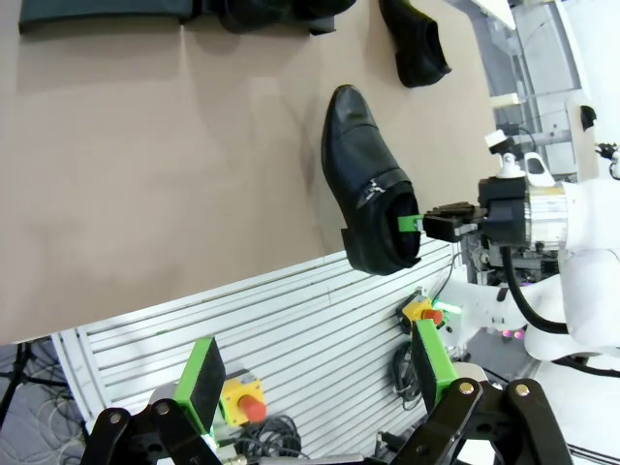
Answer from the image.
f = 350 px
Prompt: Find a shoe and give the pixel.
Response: column 372, row 193

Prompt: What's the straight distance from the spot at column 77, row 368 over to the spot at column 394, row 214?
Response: 539 mm

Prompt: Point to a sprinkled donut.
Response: not in the image

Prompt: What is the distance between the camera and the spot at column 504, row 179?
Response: 385 mm

